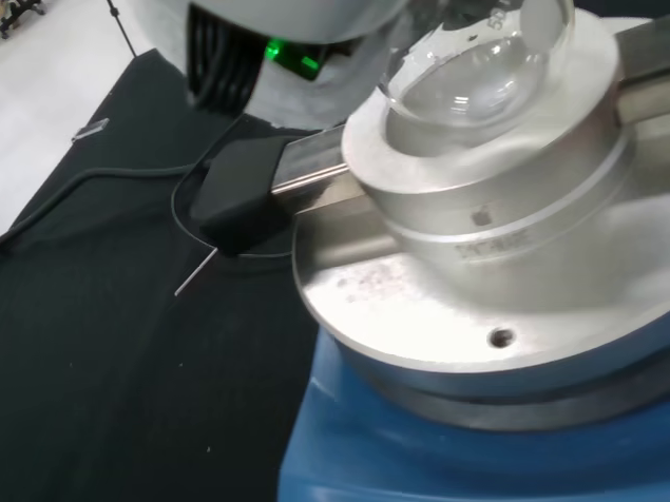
The spot at pixel (106, 35) has a depth from the camera of 395.4 centimetres.
The spot at pixel (57, 427) has a depth from the camera of 37.2 centimetres.
Seen from the camera, of the spot at pixel (614, 426) and the spot at pixel (369, 394) the further one is the spot at pixel (369, 394).
As the crow flies, the spot at pixel (647, 377) to the spot at pixel (369, 394) is 8.1 centimetres.
The vector from the spot at pixel (614, 426) to the spot at pixel (247, 441) has a length of 17.9 centimetres.
